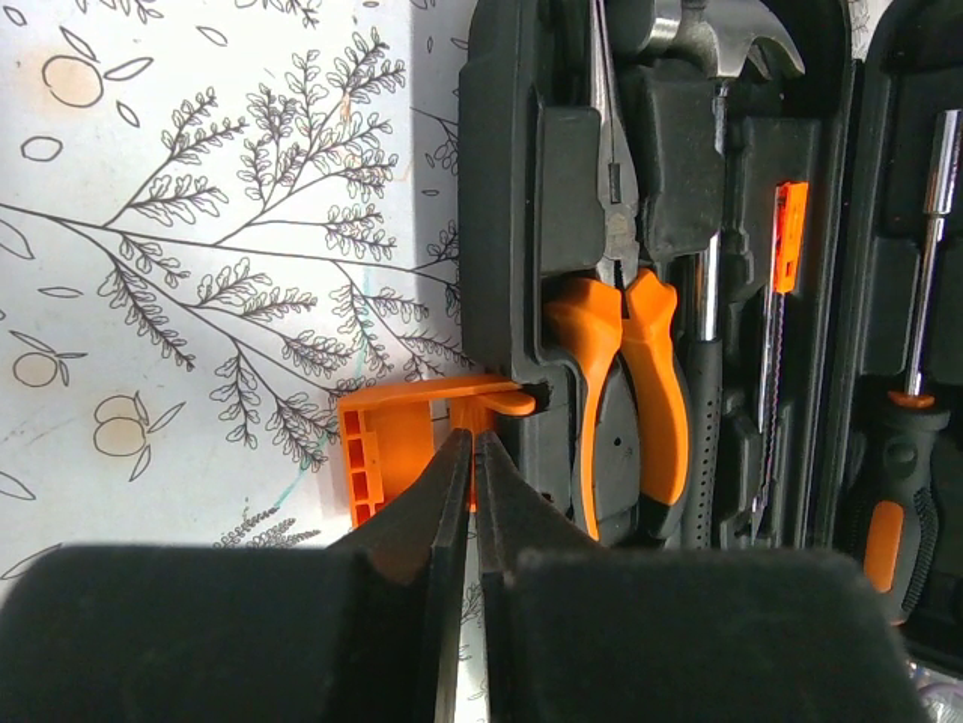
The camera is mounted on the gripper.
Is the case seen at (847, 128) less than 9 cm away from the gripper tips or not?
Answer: Nope.
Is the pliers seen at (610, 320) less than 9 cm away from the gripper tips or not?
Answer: Yep.
